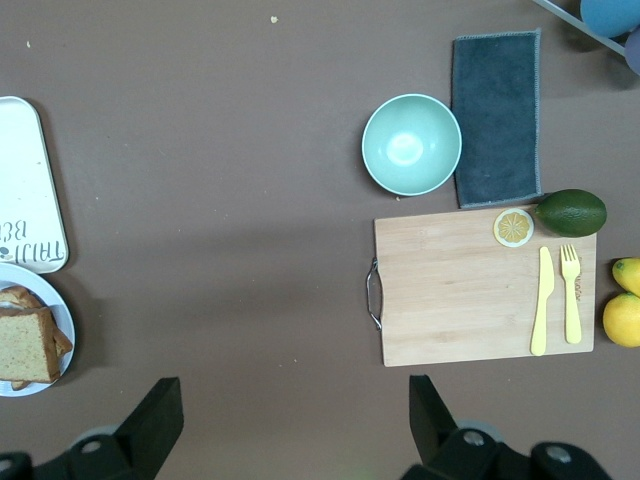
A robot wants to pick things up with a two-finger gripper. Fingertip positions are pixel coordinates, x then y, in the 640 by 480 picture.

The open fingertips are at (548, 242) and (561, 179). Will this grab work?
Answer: Yes

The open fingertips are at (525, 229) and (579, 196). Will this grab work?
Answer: No

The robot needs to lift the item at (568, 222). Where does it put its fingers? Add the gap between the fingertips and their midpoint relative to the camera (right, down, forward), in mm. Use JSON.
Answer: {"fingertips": [[558, 243], [573, 181]], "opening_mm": 87, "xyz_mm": [341, -41, 538]}

